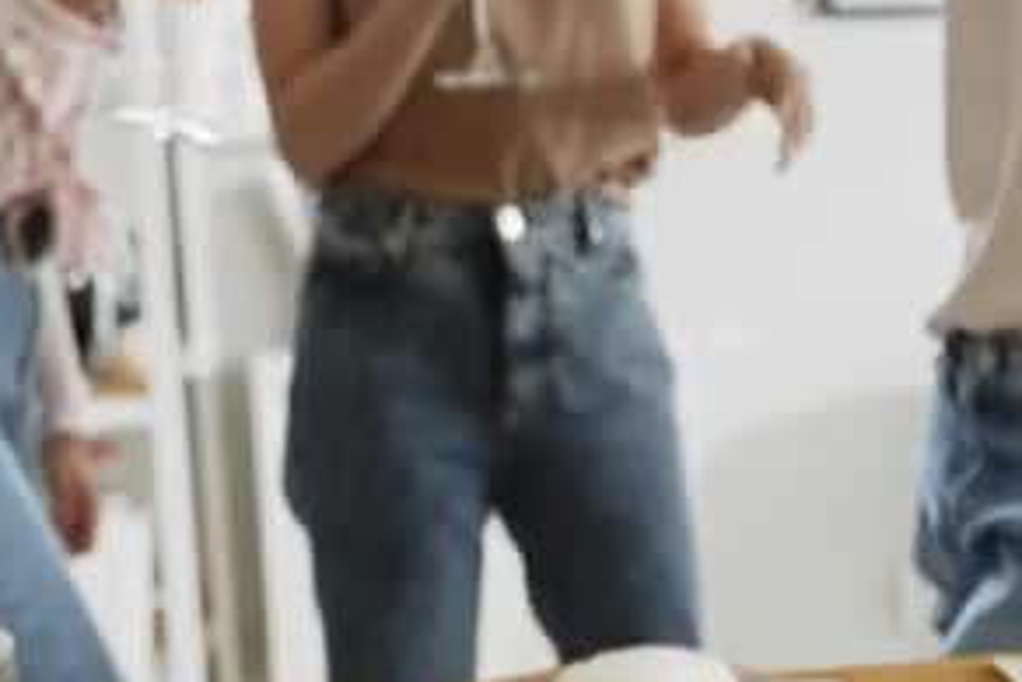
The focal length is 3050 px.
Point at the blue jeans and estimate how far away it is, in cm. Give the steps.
Pixel: (484, 435)
Edge pixels: (449, 208), (474, 673)
Span in the image = √((474 - 449)² + (673 - 208)²) = 466 px
Actual span ≈ 46.1 cm
Distance = focal length × actual span / span in the image = 3050 × 46.1 / 466 = 301.7 cm
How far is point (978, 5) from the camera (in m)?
2.576
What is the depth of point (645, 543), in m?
3.051
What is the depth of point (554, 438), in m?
3.010
